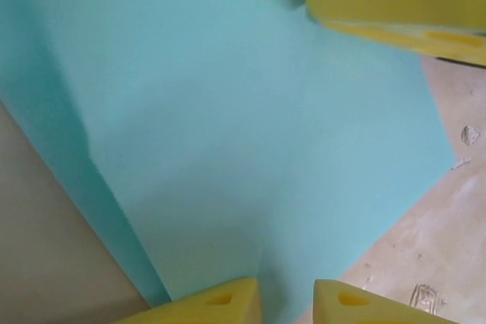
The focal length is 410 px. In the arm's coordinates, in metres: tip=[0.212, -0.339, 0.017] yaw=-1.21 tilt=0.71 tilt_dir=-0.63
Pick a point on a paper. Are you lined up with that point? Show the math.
Paper: pixel (236, 103)
Spot straight below the gripper: (271, 289)
Offset right in the picture ≈ -0.009 m
Offset up in the picture ≈ 0.044 m
Picture right, in the arm's axes = (cos(yaw), sin(yaw)) = (cos(-1.21), sin(-1.21)) = (0.353, -0.936)
Picture up, in the arm's axes = (-sin(yaw), cos(yaw)) = (0.936, 0.353)
Move = offset right × picture right + offset up × picture up = -0.009 × (0.353, -0.936) + 0.044 × (0.936, 0.353) = (0.038, 0.024) m
Target = tip + move = (0.212, -0.339) + (0.038, 0.024) = (0.250, -0.315) m
Length of the move = √(0.038² + 0.024²) = 0.045 m
Lined up (within 0.02 m)? 0.045 ≥ 0.02, so no
